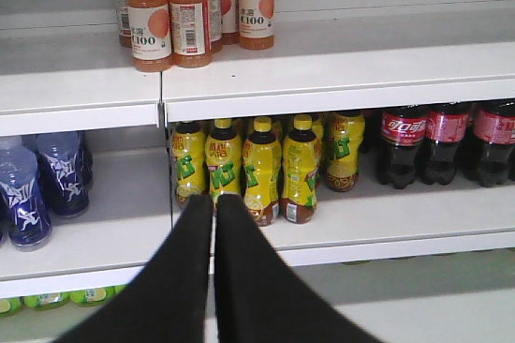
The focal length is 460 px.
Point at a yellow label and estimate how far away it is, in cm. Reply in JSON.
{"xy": [187, 145], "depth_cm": 82.5}
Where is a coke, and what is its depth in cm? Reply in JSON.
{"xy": [404, 123], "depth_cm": 86.5}
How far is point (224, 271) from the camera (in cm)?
9.1
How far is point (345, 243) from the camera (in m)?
0.807
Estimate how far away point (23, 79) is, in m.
0.735
